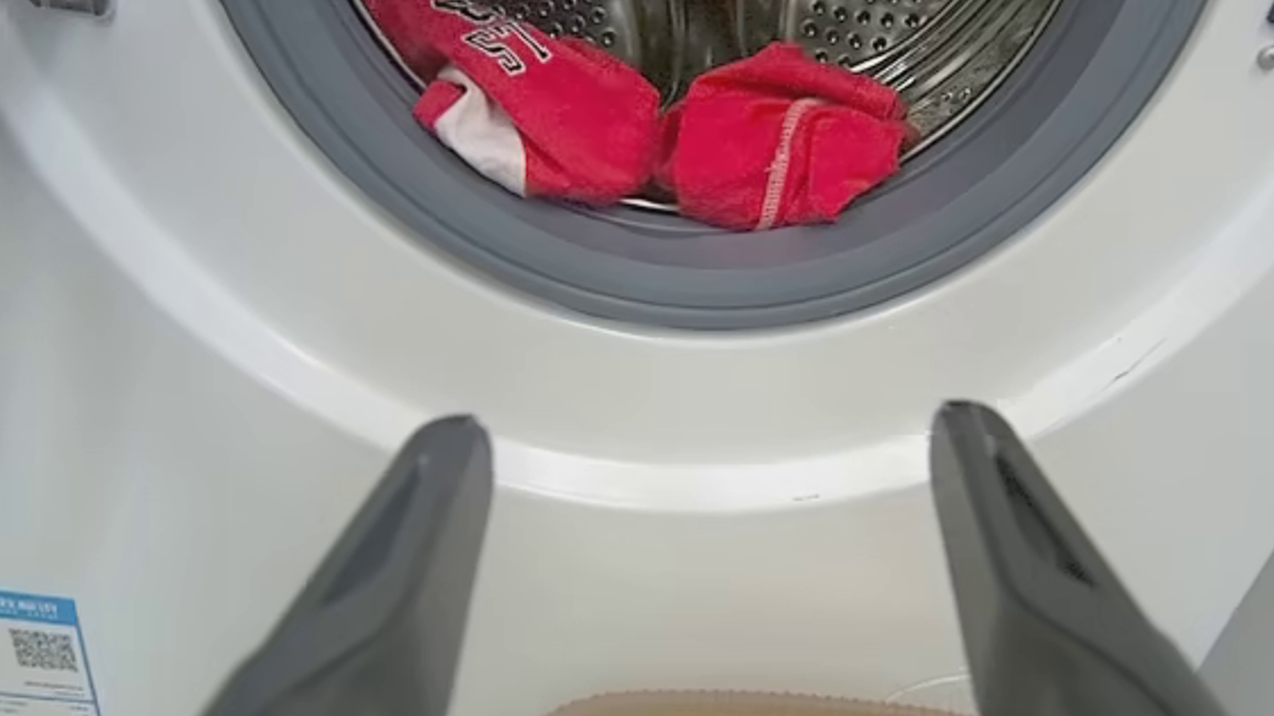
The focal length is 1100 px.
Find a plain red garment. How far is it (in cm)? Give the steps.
Pixel: (778, 128)
Opposite edges: (668, 147), (902, 121)
Span in pixels = √((902 − 668)² + (147 − 121)²) = 235 px
Actual span ≈ 9.5 cm
Distance = focal length × actual span / span in pixels = 1100 × 9.5 / 235 = 44.5 cm
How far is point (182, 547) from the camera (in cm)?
43.5
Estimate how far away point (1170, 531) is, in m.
0.464
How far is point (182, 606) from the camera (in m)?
0.454
